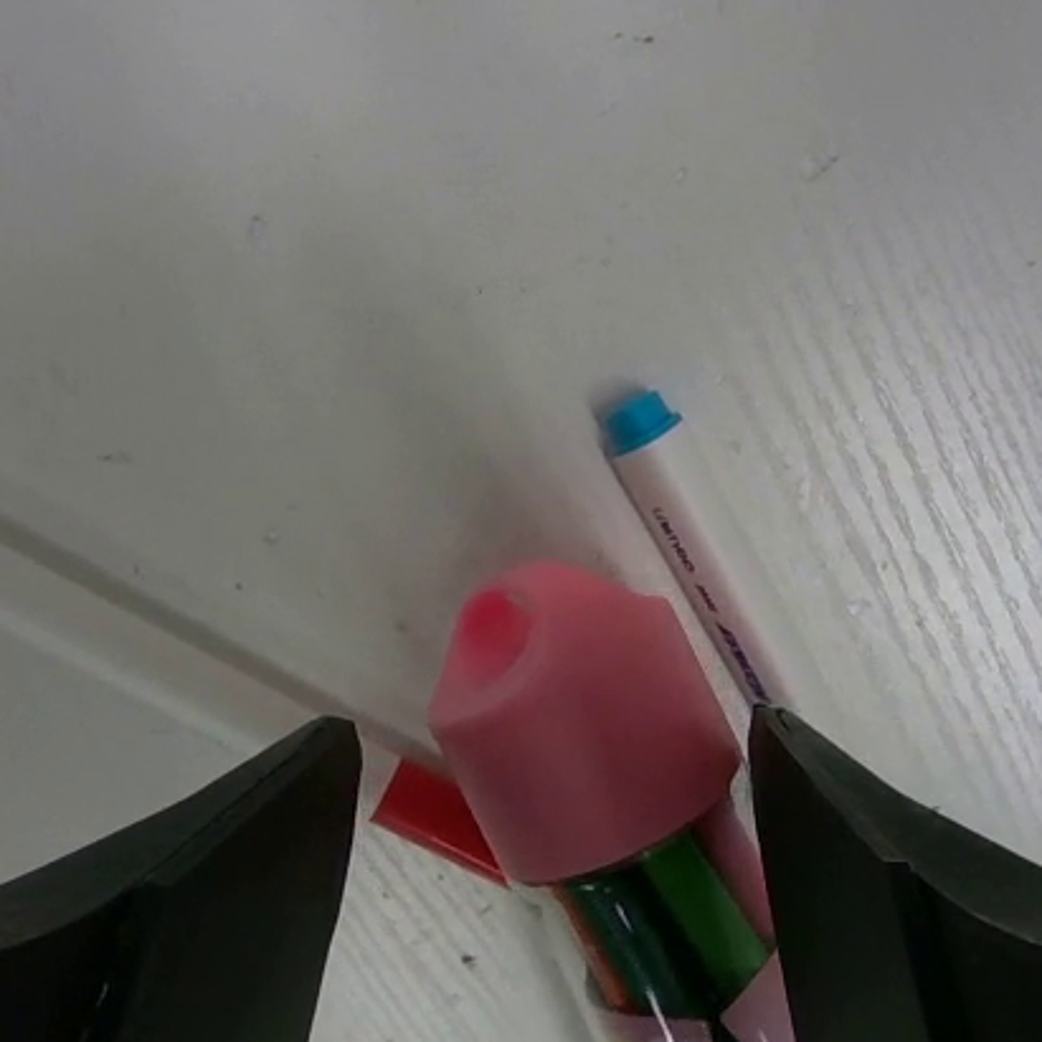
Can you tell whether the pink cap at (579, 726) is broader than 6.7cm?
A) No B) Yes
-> A)
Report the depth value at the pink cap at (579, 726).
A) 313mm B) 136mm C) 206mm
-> B)
